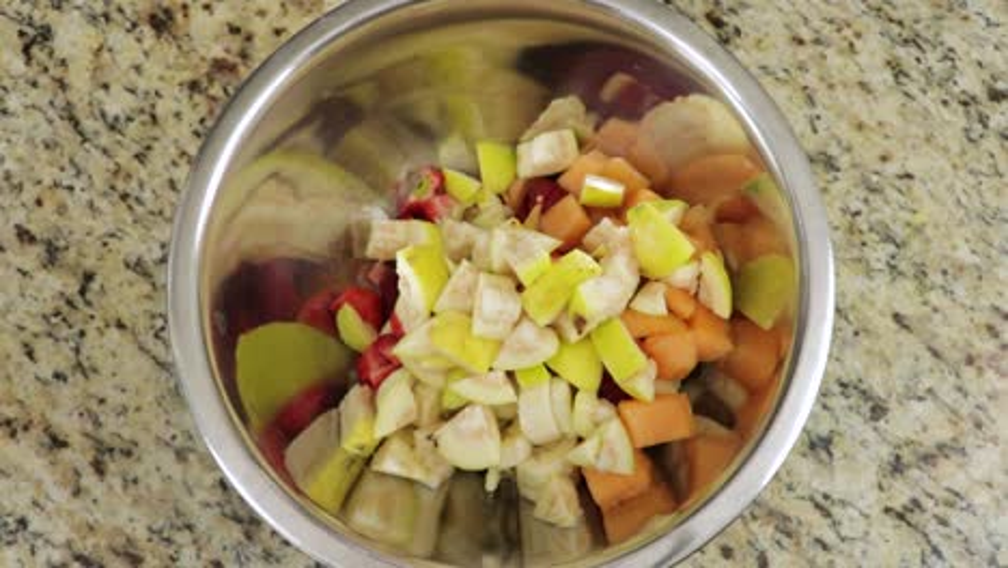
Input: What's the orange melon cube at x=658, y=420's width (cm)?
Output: 1.8
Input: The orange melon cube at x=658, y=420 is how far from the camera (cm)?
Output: 81.1
